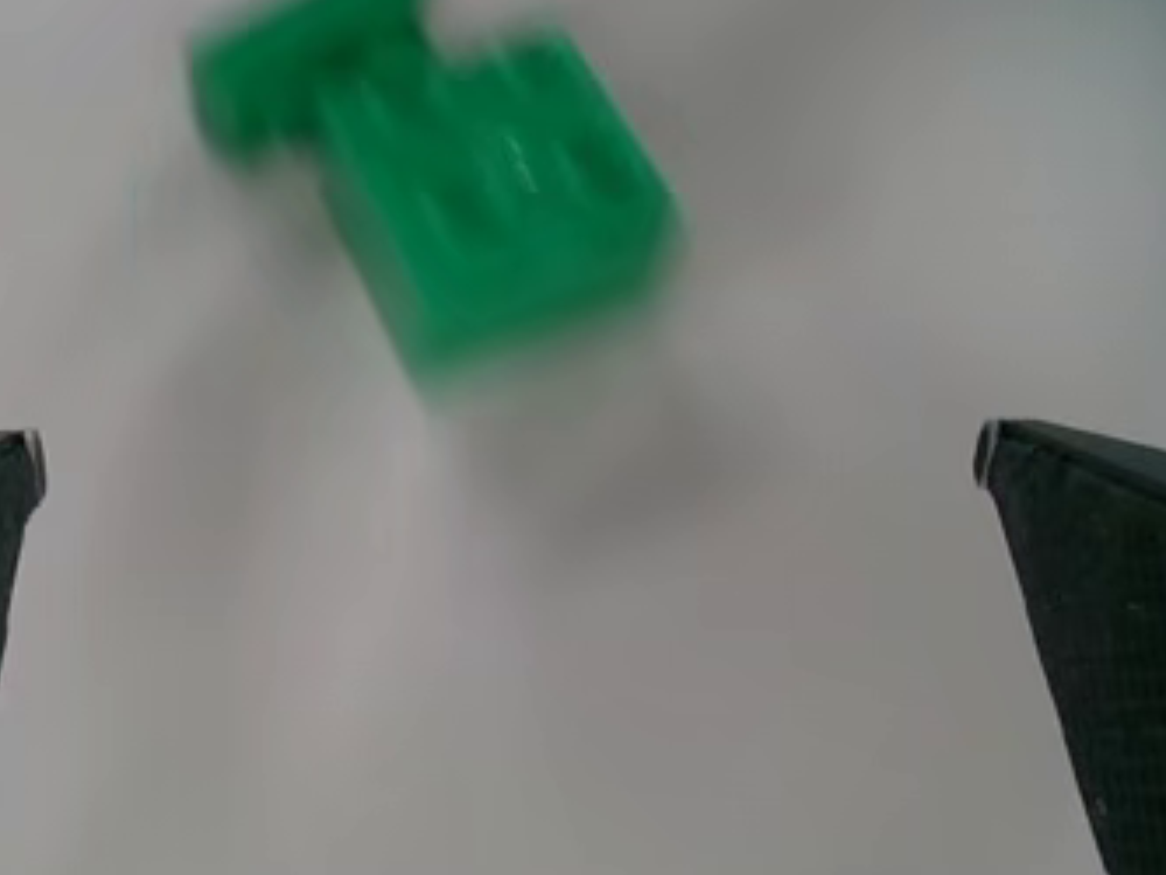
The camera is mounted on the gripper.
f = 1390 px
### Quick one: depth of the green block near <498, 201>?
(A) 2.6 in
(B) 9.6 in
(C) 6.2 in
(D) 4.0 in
(C)

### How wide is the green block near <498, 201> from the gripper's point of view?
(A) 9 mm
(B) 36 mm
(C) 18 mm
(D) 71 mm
(B)

